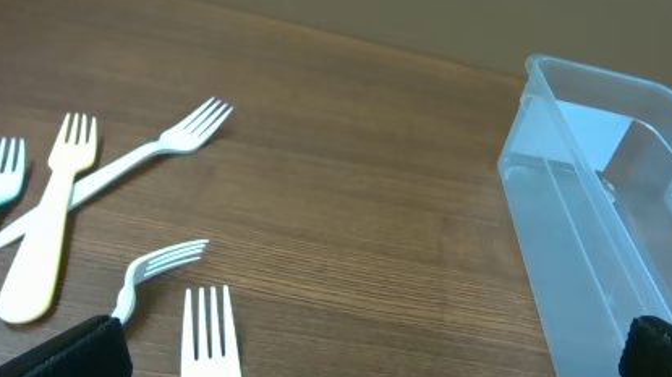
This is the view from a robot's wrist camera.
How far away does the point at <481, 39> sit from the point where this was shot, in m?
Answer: 0.582 m
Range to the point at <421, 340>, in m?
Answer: 0.292 m
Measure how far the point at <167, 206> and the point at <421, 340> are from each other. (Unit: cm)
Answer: 17.3 cm
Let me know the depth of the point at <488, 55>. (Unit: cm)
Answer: 59.4 cm
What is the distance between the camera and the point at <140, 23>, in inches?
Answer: 20.4 in
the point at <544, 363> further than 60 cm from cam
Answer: no
